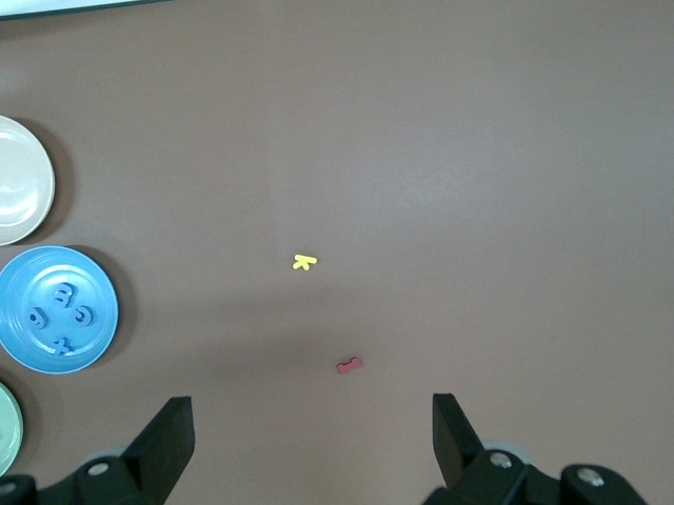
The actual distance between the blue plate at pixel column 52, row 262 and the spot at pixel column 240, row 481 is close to 45.7 centimeters.
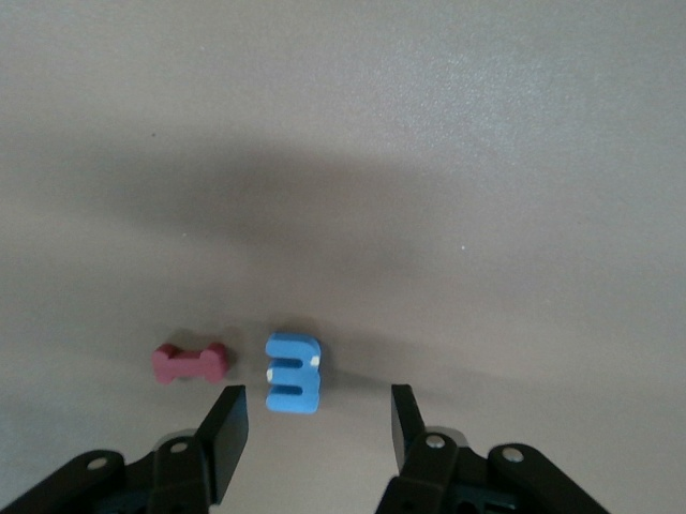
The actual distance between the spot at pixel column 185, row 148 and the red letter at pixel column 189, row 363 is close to 9.3 centimeters.
